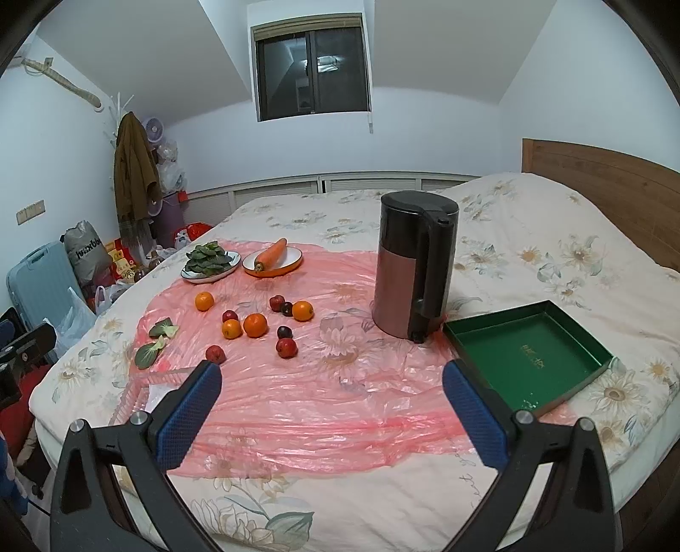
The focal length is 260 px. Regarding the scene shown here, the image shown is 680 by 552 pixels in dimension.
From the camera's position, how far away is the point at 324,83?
1.69 metres

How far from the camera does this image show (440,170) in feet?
6.28

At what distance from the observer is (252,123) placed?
1801mm

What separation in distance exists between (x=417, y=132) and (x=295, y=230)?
5.049ft

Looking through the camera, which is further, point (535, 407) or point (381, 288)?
point (381, 288)

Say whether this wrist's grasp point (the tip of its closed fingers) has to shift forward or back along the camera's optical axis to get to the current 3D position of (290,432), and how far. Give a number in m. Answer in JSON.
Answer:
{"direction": "forward", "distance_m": 0.143}

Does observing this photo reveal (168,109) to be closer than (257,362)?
No

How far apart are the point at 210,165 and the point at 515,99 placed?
8.719ft

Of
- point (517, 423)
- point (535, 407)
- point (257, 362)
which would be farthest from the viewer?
point (257, 362)

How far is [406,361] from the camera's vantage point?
38.2cm

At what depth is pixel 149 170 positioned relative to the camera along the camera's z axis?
1.42 meters

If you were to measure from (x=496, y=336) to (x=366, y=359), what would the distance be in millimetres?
250

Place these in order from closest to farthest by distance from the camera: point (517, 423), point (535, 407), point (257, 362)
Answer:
1. point (517, 423)
2. point (535, 407)
3. point (257, 362)

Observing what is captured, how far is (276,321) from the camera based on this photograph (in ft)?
1.64

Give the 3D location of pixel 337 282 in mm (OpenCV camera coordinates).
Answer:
(12, -5, 607)

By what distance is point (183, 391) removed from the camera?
0.260ft

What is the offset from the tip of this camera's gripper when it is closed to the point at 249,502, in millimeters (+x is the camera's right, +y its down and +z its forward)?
(-86, 187, 59)

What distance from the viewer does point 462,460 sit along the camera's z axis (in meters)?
0.21

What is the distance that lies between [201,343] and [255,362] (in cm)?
13.1

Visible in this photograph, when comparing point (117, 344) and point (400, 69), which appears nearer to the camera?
point (117, 344)

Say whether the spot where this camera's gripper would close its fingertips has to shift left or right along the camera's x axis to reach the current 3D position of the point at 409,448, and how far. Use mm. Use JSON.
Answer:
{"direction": "right", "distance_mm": 84}

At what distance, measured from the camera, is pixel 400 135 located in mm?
1803

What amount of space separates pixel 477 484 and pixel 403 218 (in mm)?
358

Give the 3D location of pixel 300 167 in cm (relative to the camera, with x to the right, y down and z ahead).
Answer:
(-26.6, -96.2, 199.6)

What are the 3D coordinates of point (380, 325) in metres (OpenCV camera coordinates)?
(0.088, 0.075, 0.478)

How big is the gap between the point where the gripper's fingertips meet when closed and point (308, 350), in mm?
299

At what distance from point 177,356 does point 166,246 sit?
6.377 feet
